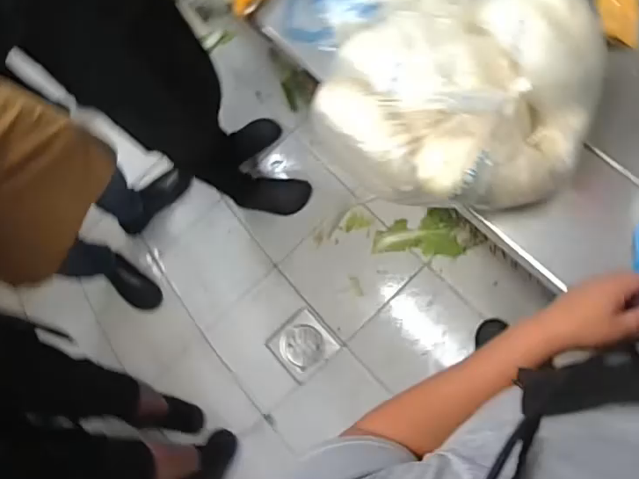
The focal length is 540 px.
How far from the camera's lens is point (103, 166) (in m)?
1.234

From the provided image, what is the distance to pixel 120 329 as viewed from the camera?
1.560m

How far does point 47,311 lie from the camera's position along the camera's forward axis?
1.600 m

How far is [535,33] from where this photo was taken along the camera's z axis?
44.9 centimetres

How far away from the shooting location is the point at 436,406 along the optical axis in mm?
417

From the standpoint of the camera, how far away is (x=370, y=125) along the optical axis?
0.509 meters

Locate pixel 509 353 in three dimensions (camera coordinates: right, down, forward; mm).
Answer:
(152, 100, 424)

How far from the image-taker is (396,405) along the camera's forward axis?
437 millimetres

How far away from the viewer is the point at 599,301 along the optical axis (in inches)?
16.47

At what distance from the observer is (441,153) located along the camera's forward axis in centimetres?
48.5

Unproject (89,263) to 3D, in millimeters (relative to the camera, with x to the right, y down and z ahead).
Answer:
(-711, 103, 1556)
